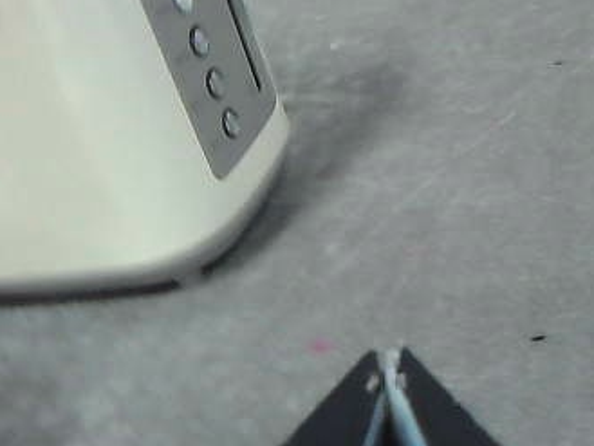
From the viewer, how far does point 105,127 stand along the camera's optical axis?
34.7 centimetres

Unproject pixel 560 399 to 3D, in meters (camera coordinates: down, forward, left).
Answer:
(0.061, 0.272, -0.090)

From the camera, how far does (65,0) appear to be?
321 millimetres

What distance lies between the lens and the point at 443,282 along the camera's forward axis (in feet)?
1.130

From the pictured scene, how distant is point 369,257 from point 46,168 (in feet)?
0.478

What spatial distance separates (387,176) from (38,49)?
0.186 meters

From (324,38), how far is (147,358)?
35.0 centimetres

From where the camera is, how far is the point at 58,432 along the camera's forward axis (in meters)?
0.344

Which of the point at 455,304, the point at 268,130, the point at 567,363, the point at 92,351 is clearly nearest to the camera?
the point at 567,363

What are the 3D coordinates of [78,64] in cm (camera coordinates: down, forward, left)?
(-6.3, 33.3, 8.5)

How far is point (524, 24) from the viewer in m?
0.550

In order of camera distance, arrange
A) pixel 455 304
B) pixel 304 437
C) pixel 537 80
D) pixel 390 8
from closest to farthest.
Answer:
pixel 304 437
pixel 455 304
pixel 537 80
pixel 390 8

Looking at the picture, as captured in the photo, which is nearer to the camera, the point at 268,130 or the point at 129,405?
the point at 129,405

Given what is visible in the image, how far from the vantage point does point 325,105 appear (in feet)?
1.745

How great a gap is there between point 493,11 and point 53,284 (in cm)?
36.4

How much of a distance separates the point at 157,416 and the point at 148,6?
16.6cm

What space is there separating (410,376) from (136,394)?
0.250 meters

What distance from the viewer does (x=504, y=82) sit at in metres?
0.484

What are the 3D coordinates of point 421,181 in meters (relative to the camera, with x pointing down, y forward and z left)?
(-0.022, 0.418, -0.065)

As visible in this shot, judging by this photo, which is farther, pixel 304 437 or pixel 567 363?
pixel 567 363

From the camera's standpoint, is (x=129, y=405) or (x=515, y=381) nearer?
(x=515, y=381)

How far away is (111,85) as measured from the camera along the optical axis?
0.340m

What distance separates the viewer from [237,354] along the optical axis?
1.141 feet
